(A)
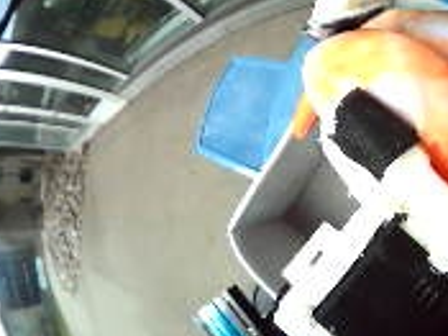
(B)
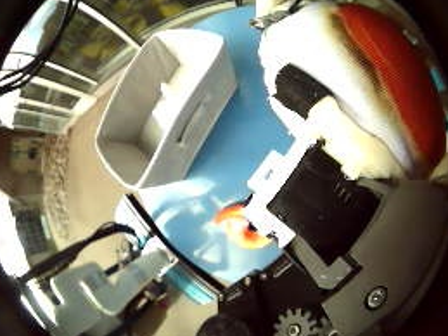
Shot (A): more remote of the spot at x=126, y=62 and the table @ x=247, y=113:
The spot at x=126, y=62
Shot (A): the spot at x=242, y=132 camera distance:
0.8 meters
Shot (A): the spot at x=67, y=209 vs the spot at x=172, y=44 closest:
The spot at x=172, y=44
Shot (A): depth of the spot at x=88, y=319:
3.5 meters
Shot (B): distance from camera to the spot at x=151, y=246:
0.5 meters
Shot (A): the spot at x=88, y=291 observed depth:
3.3 meters
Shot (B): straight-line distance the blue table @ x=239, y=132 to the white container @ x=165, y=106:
0.2 meters
